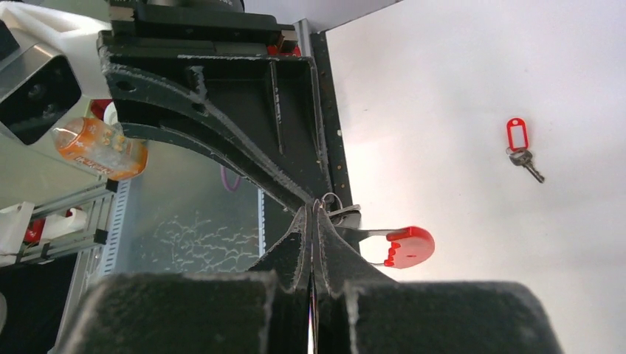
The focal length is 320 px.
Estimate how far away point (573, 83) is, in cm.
44.0
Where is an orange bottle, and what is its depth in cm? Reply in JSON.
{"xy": [92, 144], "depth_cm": 60.4}
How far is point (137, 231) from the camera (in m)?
0.64
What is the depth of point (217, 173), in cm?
62.1
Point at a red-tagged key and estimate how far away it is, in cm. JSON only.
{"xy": [516, 125], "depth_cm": 43.5}
